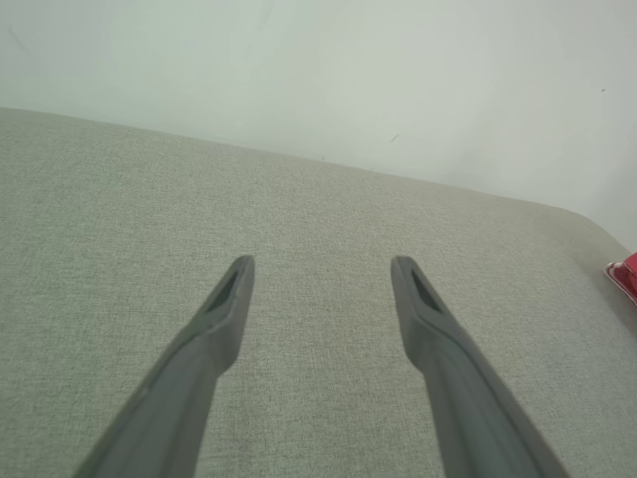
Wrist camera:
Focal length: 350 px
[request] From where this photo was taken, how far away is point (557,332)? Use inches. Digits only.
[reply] 12.4
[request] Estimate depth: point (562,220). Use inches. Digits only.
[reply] 22.5
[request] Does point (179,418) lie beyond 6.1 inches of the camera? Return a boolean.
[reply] false
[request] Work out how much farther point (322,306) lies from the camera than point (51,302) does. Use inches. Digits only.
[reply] 2.1
